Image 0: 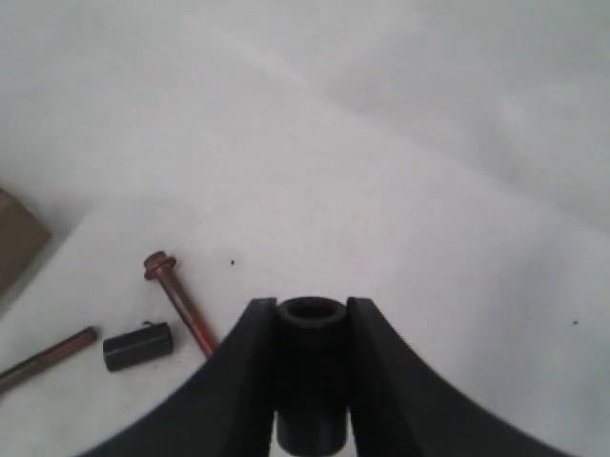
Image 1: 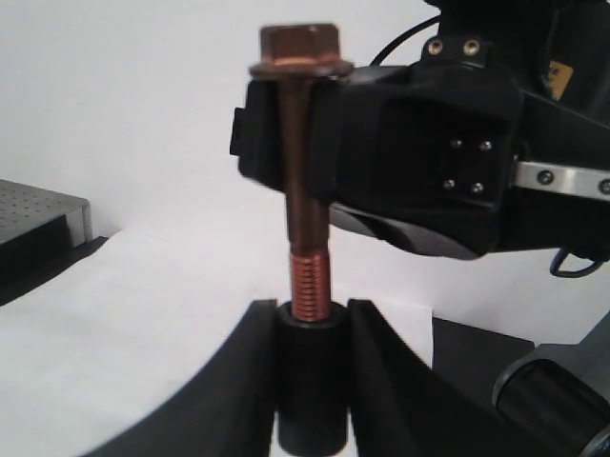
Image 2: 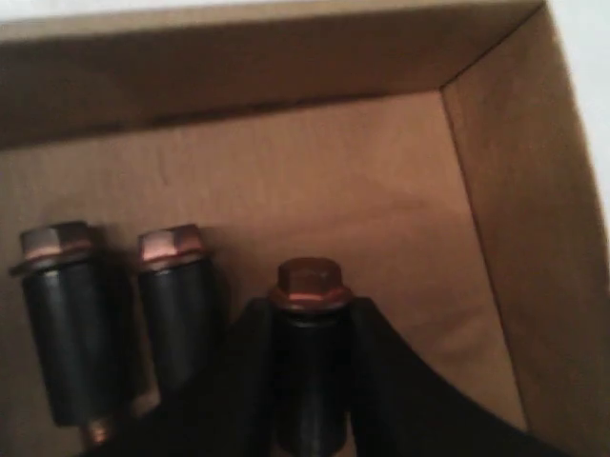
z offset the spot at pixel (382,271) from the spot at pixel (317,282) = 33 mm.
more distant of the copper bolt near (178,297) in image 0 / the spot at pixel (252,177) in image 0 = The spot at pixel (252,177) in image 0.
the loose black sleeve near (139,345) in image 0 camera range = 253 mm.
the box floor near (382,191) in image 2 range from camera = 141 mm.
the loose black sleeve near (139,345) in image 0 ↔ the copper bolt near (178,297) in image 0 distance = 32 mm.
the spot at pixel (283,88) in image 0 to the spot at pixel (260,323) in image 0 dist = 281 mm.
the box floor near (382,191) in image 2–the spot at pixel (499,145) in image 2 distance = 34 mm.
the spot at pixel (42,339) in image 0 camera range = 266 mm.
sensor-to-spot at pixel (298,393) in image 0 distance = 102 mm.
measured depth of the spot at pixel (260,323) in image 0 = 100 mm.
